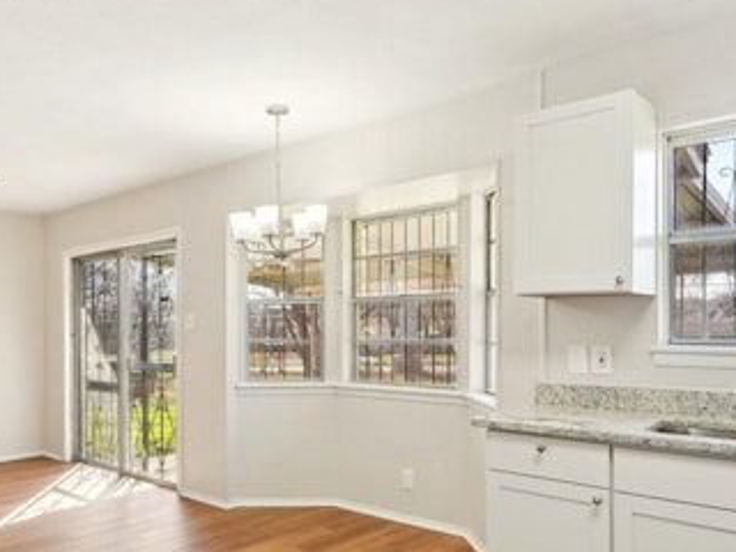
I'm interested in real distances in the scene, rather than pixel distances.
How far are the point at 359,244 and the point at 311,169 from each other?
0.74 m

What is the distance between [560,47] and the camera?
124 inches

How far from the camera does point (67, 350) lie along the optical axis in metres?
6.31

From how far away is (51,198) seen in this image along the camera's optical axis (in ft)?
19.2

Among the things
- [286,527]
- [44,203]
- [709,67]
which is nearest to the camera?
[709,67]

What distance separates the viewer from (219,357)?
4.80m

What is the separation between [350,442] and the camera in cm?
468

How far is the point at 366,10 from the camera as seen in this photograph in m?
2.68

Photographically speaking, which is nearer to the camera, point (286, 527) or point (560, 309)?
point (560, 309)

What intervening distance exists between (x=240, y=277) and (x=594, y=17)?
295 cm

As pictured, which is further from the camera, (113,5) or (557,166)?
(557,166)

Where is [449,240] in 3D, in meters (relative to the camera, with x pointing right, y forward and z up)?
(0.50, 4.42, 0.22)

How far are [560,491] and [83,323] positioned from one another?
5178 millimetres

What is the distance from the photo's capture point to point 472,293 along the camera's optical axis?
4.26 metres

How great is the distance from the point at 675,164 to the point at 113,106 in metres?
2.80

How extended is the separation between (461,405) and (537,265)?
4.78ft

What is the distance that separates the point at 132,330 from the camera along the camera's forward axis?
19.0 ft

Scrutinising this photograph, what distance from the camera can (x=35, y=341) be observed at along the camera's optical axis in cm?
654

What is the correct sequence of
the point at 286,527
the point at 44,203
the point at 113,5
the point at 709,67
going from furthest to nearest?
1. the point at 44,203
2. the point at 286,527
3. the point at 709,67
4. the point at 113,5

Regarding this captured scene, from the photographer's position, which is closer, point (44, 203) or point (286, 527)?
point (286, 527)

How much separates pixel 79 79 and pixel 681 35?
273 cm

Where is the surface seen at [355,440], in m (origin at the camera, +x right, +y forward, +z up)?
(-0.11, 4.66, -1.17)

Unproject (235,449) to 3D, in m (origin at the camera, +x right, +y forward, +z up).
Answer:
(-0.99, 4.72, -1.28)
